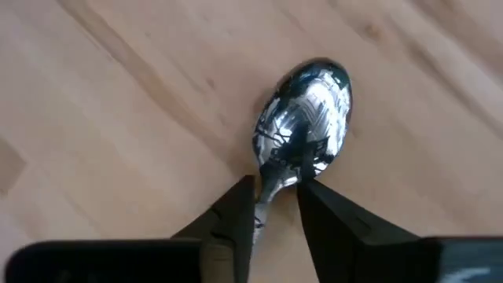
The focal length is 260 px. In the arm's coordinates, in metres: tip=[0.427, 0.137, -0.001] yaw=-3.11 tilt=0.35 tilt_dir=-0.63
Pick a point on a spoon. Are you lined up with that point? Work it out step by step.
Spoon: pixel (301, 128)
Where the gripper would land: (281, 185)
Offset right in the picture ≈ 0.010 m
Offset up in the picture ≈ 0.026 m
Picture right, in the arm's axes = (cos(yaw), sin(yaw)) = (cos(-3.11), sin(-3.11)) = (-1.000, -0.032)
Picture up, in the arm's axes = (-sin(yaw), cos(yaw)) = (0.032, -1.000)
Move = offset right · picture right + offset up · picture up = 0.010 · (-1.000, -0.032) + 0.026 · (0.032, -1.000) = (-0.009, -0.026) m
New position = tip + move = (0.427, 0.137) + (-0.009, -0.026) = (0.418, 0.111) m
Distance to move = √((-0.009)² + (-0.026)²) = 0.028 m
Lined up (within 0.02 m)? 0.028 ≥ 0.02, so no
